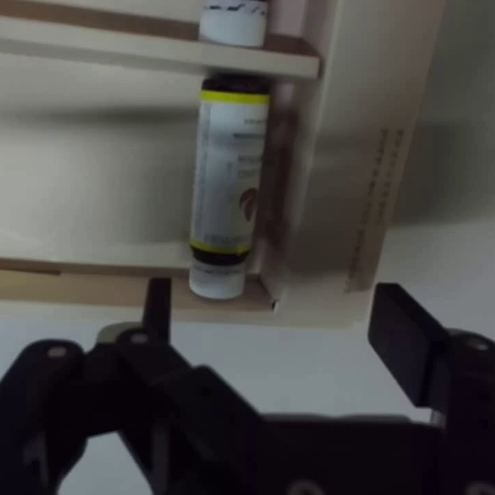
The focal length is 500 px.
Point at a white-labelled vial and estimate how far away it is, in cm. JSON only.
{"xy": [228, 166], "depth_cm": 16.5}
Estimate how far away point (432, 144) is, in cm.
19.9
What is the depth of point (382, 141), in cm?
16.2
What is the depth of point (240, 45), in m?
0.159
